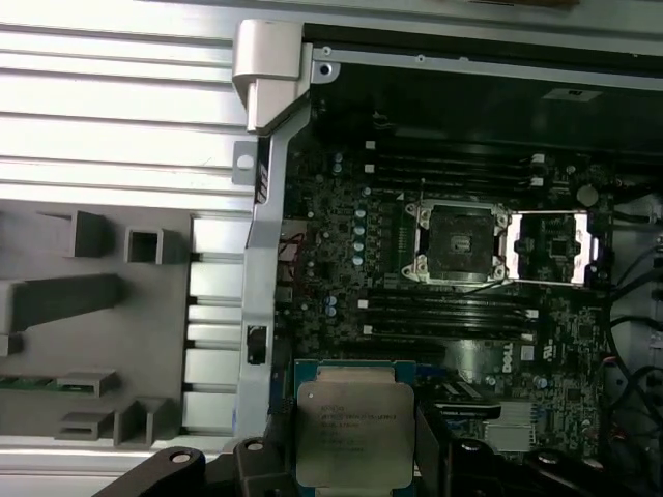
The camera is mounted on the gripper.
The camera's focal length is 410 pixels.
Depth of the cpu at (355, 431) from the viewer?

148 millimetres

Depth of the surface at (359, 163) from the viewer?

360 millimetres

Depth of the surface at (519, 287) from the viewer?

369 millimetres

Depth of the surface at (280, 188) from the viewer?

226 millimetres

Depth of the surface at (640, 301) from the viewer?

390 millimetres

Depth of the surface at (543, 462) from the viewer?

107 millimetres

